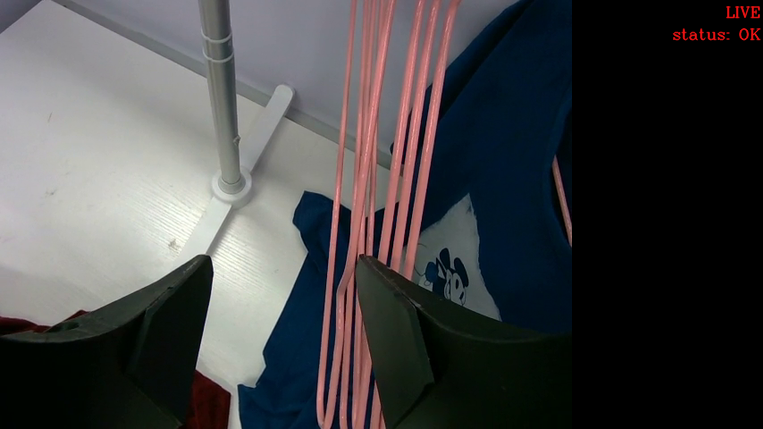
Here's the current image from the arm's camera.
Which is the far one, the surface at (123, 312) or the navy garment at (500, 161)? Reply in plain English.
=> That's the navy garment at (500, 161).
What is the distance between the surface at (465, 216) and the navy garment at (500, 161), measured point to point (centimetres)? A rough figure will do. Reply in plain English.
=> roughly 8cm
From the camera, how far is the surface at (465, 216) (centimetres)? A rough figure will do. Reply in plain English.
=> Somewhere near 35cm.
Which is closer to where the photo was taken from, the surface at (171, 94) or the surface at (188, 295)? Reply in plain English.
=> The surface at (188, 295) is nearer.
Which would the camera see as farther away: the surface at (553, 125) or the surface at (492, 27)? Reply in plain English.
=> My answer is the surface at (492, 27).
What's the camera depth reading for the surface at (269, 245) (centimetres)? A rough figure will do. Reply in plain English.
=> Depth: 47cm.
